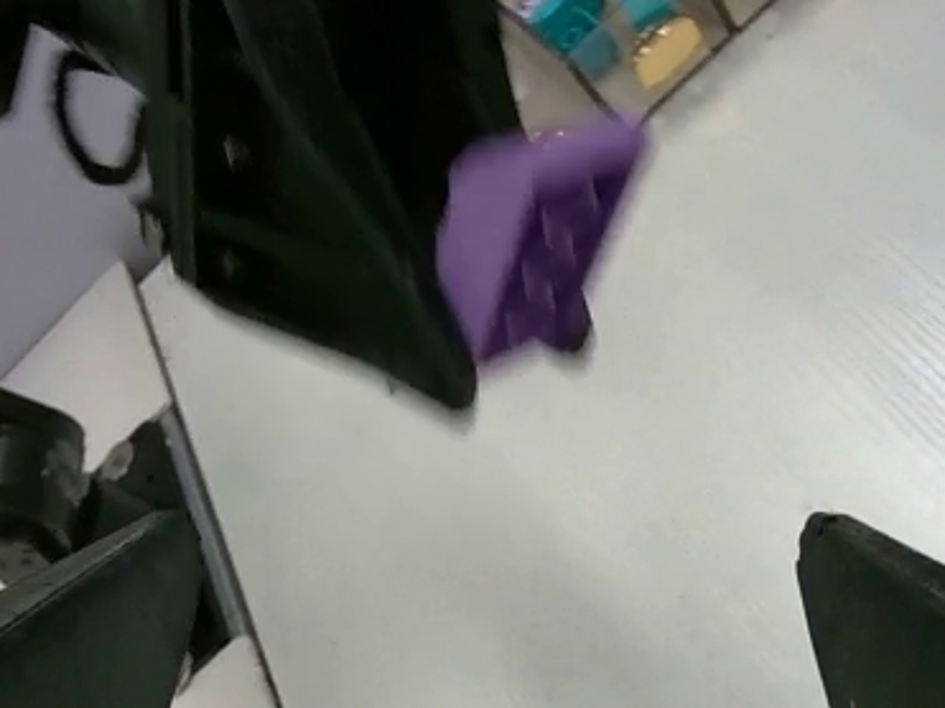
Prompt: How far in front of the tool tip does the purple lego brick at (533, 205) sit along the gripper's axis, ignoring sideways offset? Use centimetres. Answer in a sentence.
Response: The remaining forward travel before the fingers are even with the purple lego brick at (533, 205) is 6.1 centimetres.

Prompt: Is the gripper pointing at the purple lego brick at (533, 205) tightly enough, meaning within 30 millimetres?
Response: yes

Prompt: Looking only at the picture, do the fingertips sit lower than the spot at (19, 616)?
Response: No.

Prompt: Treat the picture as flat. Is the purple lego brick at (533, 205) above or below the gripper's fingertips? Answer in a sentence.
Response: In the picture, the purple lego brick at (533, 205) is above the gripper's fingertips.

